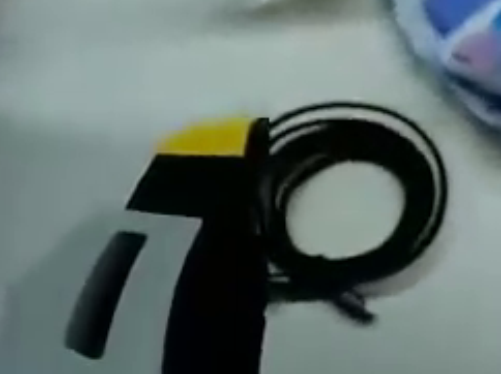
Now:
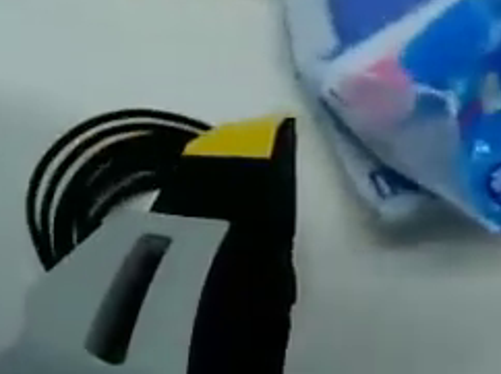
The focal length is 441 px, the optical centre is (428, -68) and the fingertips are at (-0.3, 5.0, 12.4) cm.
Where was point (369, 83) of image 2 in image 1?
[477, 44]
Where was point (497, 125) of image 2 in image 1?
out of view
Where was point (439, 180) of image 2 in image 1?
out of view
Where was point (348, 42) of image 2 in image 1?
[448, 32]
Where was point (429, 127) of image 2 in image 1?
out of view
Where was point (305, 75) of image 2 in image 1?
[425, 58]
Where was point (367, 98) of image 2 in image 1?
[478, 53]
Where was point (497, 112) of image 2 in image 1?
out of view
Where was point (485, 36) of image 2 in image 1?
out of view
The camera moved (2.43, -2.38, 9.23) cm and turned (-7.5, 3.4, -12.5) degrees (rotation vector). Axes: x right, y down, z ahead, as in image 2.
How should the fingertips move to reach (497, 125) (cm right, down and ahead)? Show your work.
Same point in image 1: out of view, so can't triangulate
Depth ≈ 16.8 cm
Right of the camera ≈ 2.9 cm
Down from the camera ≈ 7.9 cm
Offset = (right, down, depth) - fingertips = (2.9, 7.9, 16.8) - (-0.3, 5.0, 12.4) = (3.2, 2.9, 4.4) cm
Between the fingers? no
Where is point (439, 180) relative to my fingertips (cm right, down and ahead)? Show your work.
Same point in image 1: out of view, so can't triangulate
Depth ≈ 13.7 cm
Right of the camera ≈ 0.4 cm
Down from the camera ≈ 8.7 cm
Offset = (right, down, depth) - fingertips = (0.4, 8.7, 13.7) - (-0.3, 5.0, 12.4) = (0.7, 3.7, 1.3) cm
Between the fingers? no
